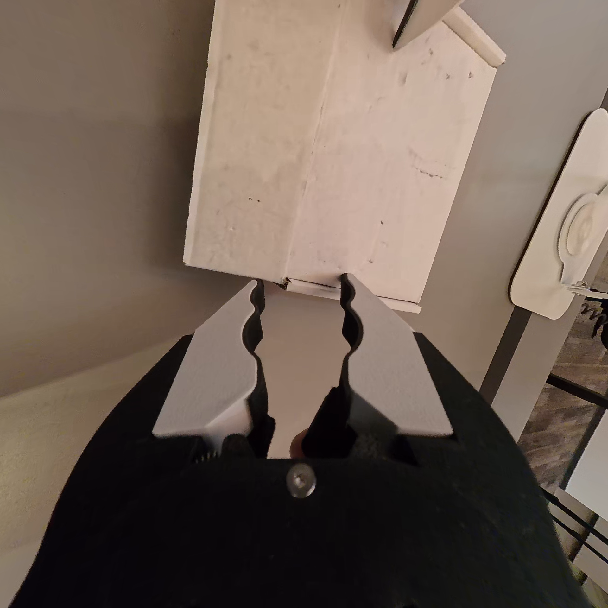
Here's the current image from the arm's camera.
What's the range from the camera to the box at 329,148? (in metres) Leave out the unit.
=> 0.126
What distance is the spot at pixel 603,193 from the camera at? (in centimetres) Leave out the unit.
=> 32.2
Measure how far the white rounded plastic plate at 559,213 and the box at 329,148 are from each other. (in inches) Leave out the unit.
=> 13.4
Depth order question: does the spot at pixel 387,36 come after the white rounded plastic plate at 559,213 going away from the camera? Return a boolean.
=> False
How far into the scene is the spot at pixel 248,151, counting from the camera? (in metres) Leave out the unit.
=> 0.116
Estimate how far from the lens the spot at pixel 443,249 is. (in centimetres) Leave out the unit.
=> 24.7
